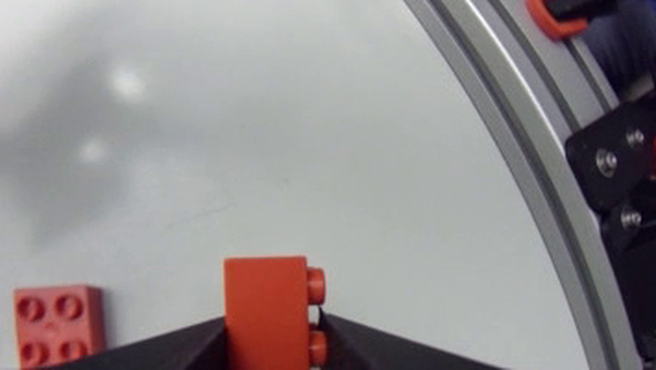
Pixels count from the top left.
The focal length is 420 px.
farther from lens, pixel (461, 354) or the red brick at (268, 322):
pixel (461, 354)
nearer item, pixel (422, 117) vs pixel (167, 224):
pixel (167, 224)
range to pixel (30, 24):
168 mm
